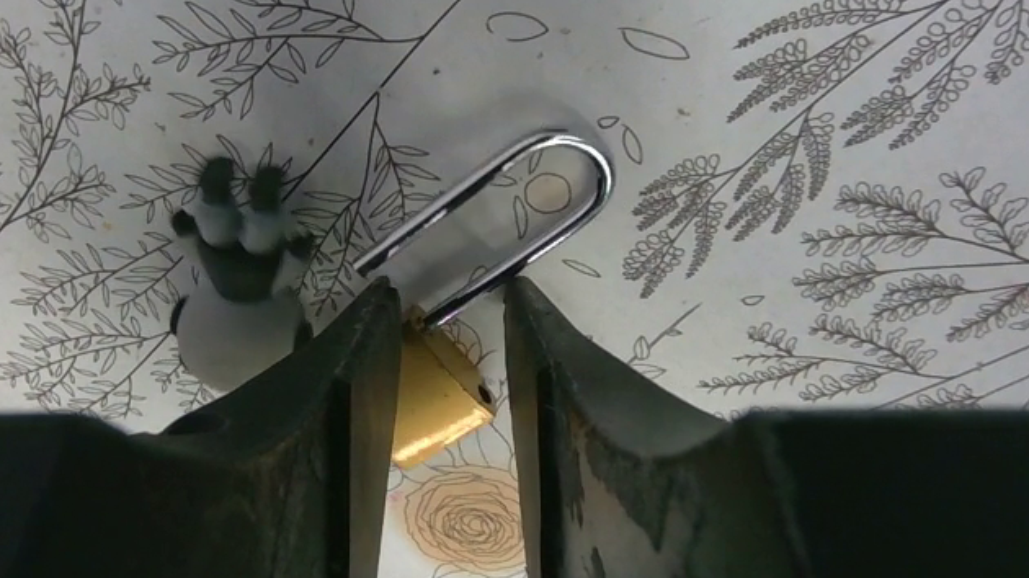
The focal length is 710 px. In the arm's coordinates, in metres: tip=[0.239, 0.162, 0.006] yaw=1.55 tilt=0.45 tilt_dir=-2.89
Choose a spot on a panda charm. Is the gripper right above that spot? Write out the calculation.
Panda charm: at (240, 325)
Where the gripper would land: (455, 286)
Gap right in the picture ≈ -0.042 m
Gap up in the picture ≈ -0.003 m
Picture right, in the arm's axes = (cos(yaw), sin(yaw)) = (cos(1.55), sin(1.55)) = (0.021, 1.000)
Picture up, in the arm's axes = (-sin(yaw), cos(yaw)) = (-1.000, 0.021)
Move = gap right × picture right + gap up × picture up = -0.042 × (0.021, 1.000) + (-0.003) × (-1.000, 0.021) = (0.002, -0.042) m
Target = tip + move = (0.239, 0.162) + (0.002, -0.042) = (0.241, 0.120) m
Length of the move = √(0.002² + (-0.042)²) = 0.042 m
Lined up (within 0.02 m)? 0.042 ≥ 0.02, so no
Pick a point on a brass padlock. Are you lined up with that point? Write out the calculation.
Brass padlock: at (443, 394)
Where the gripper would land: (455, 286)
Gap right in the picture ≈ -0.001 m
Gap up in the picture ≈ -0.019 m
Picture right, in the arm's axes = (cos(yaw), sin(yaw)) = (cos(1.55), sin(1.55)) = (0.021, 1.000)
Picture up, in the arm's axes = (-sin(yaw), cos(yaw)) = (-1.000, 0.021)
Move = gap right × picture right + gap up × picture up = -0.001 × (0.021, 1.000) + (-0.019) × (-1.000, 0.021) = (0.019, -0.001) m
Target = tip + move = (0.239, 0.162) + (0.019, -0.001) = (0.258, 0.161) m
Length of the move = √(0.019² + (-0.001)²) = 0.019 m
Lined up (within 0.02 m)? 0.019 < 0.02, so yes
